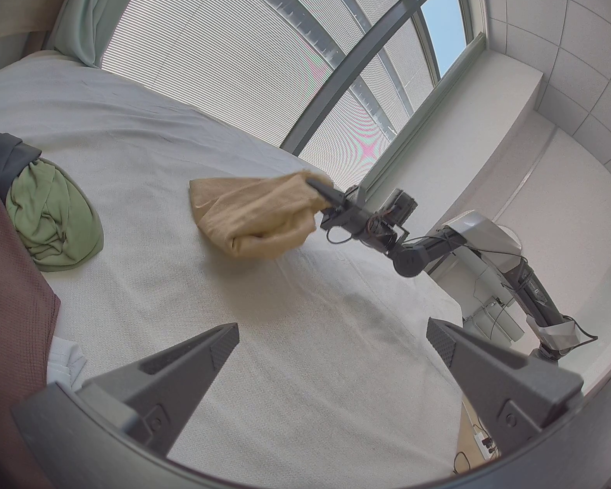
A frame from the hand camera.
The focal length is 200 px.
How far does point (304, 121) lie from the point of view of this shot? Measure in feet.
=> 4.3
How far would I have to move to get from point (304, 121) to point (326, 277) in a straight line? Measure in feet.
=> 4.3
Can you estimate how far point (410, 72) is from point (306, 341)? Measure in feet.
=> 7.2
